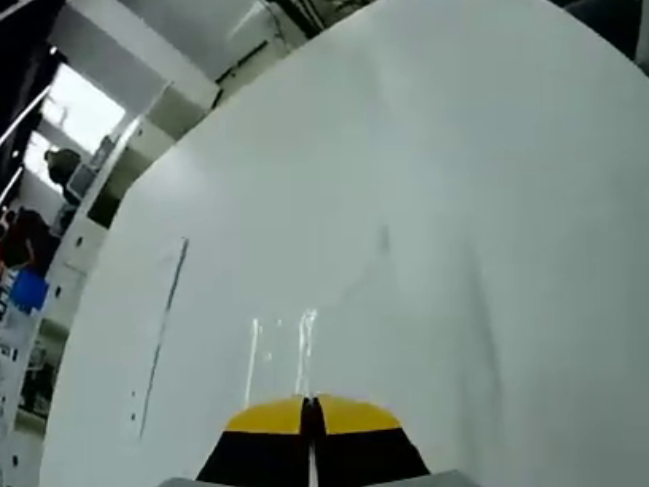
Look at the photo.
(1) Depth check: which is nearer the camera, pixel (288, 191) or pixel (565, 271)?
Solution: pixel (565, 271)
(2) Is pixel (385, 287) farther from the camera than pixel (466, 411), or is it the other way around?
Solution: pixel (385, 287)
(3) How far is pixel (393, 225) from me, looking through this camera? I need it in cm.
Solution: 24.6 centimeters
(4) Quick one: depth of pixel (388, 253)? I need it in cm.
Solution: 23.7 centimeters
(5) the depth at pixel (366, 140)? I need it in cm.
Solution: 31.2 centimeters
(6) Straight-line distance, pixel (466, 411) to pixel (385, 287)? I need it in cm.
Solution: 10.1 centimeters
